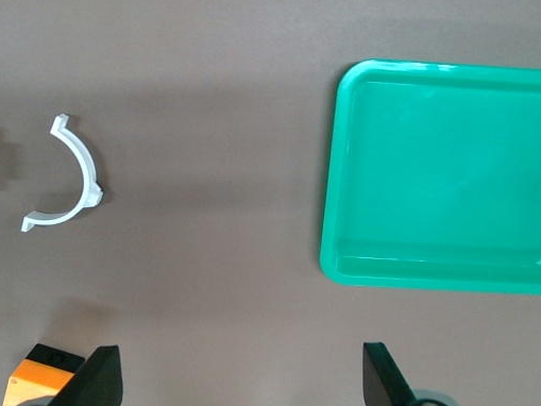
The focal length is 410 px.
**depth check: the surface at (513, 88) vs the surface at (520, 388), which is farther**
The surface at (520, 388)

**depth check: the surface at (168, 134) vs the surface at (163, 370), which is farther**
The surface at (163, 370)

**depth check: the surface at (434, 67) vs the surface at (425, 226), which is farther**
The surface at (425, 226)

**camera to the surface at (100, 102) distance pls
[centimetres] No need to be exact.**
46 cm

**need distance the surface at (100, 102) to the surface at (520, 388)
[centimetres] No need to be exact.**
69 cm

